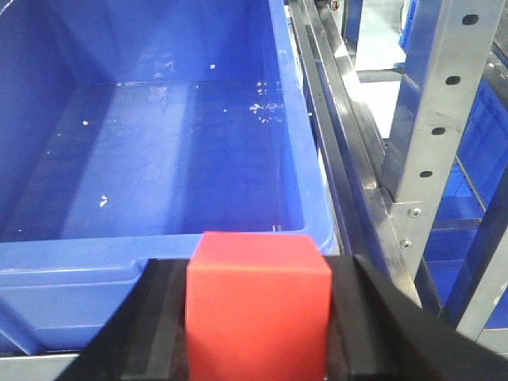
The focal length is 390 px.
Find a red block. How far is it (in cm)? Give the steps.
Location: (258, 297)
Opposite edges: (186, 306), (329, 306)
Apparent size = 329 - 186 = 143 px
Real size ≈ 3.2 cm
Depth = focal length · real size / apparent size = 390 · 3.2 / 143 = 8.7 cm
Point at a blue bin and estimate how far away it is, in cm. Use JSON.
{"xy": [155, 130], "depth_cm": 57.6}
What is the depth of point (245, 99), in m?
0.623
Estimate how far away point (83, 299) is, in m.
0.274
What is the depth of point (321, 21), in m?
0.824
